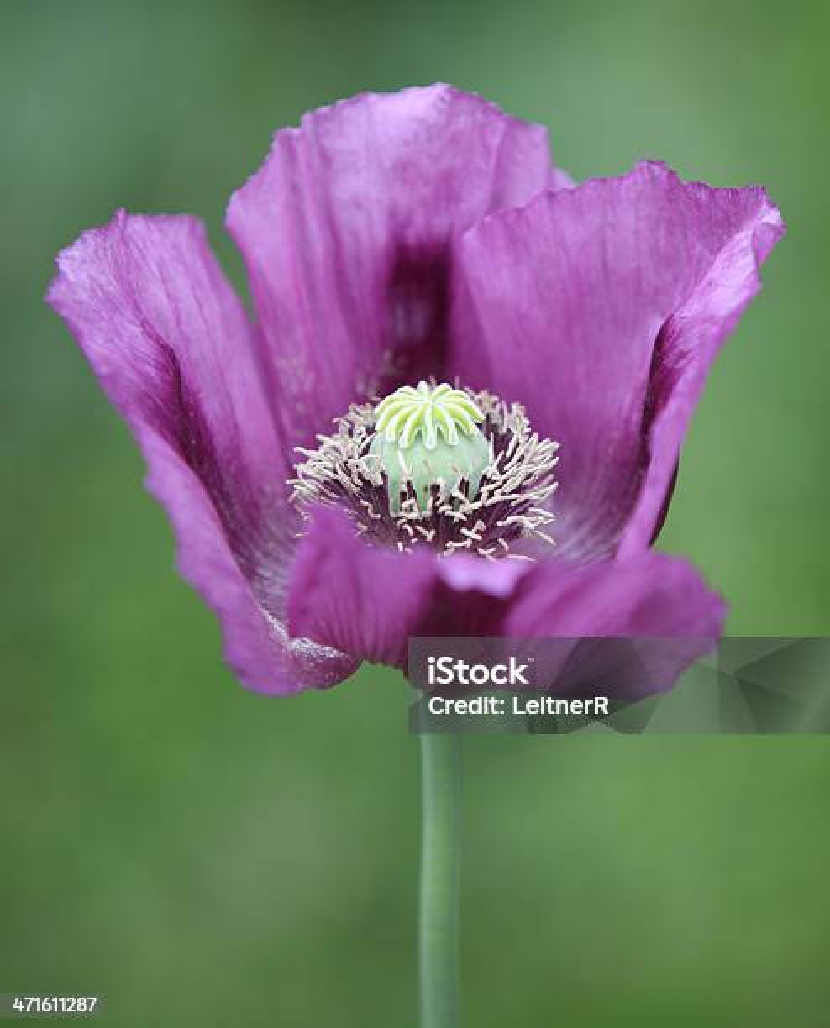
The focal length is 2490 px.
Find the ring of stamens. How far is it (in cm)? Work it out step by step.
Location: (442, 511)
Opposite edges: (291, 481), (553, 491)
Apparent span = sqrt((553 - 291)^2 + (491 - 481)^2) = 262 px
Physical span ≈ 3.6 cm
Distance from the camera = focal length * physical span / apparent span = 2490 * 3.6 / 262 = 34.2 cm
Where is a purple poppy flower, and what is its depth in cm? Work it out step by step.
Location: (387, 318)
Opposite edges: (130, 419), (719, 343)
Apparent span = sqrt((719 - 130)^2 + (419 - 343)^2) = 594 px
Physical span ≈ 7.9 cm
Distance from the camera = focal length * physical span / apparent span = 2490 * 7.9 / 594 = 33.1 cm
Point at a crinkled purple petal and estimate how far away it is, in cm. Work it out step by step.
Location: (197, 427)
Opposite edges: (116, 215), (294, 689)
Apparent span = sqrt((294 - 116)^2 + (689 - 215)^2) = 506 px
Physical span ≈ 6.3 cm
Distance from the camera = focal length * physical span / apparent span = 2490 * 6.3 / 506 = 31.0 cm
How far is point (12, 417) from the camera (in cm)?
44.6
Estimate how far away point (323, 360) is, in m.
0.346
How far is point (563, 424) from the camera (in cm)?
34.0
